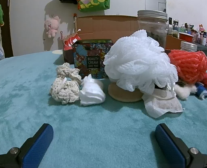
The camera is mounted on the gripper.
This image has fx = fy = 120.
> For this photo, is the cardboard box at 107,25 or the white cloth wad at 91,91 closer to the camera?
white cloth wad
> Say which is more distant from the camera: the tissue at 163,103 or the teal table cover at 103,151.
tissue
> How far away does the orange-red pouf at 191,65 sit from the point where this was shot? Answer in cm.
15.3
